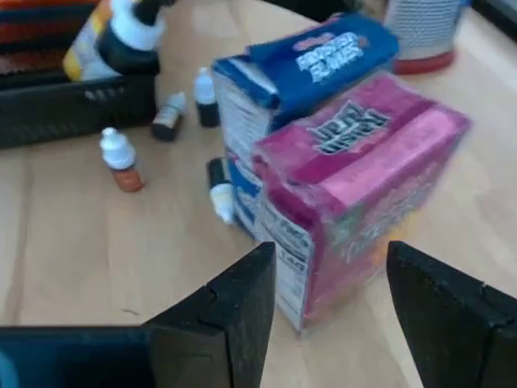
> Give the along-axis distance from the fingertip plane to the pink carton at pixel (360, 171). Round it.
Roughly 1 cm.
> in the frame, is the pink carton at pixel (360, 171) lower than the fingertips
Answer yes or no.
No.
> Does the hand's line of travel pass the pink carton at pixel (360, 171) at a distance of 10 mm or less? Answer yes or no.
No.
